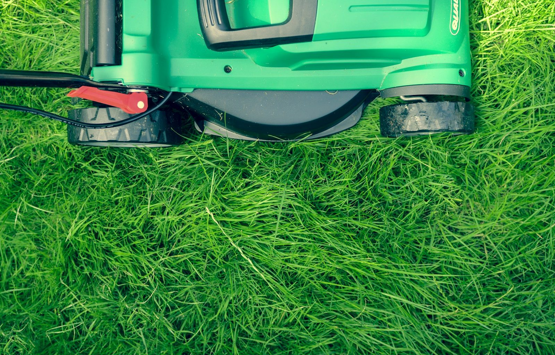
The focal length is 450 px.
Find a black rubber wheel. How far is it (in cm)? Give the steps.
Pixel: (129, 133)
Opposite edges: (68, 126), (182, 131)
Span in the image = √((182 - 68)² + (131 - 126)²) = 114 px
Physical span ≈ 16.6 cm
Distance from the camera = focal length × physical span / span in the image = 450 × 16.6 / 114 = 65.5 cm
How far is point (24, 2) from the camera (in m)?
0.78
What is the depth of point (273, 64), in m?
0.63
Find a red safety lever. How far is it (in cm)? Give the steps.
Pixel: (114, 98)
Opposite edges: (68, 94), (147, 105)
Span in the image = √((147 - 68)² + (105 - 94)²) = 80 px
Physical span ≈ 10.9 cm
Distance from the camera = focal length × physical span / span in the image = 450 × 10.9 / 80 = 61.3 cm
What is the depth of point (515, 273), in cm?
71.0
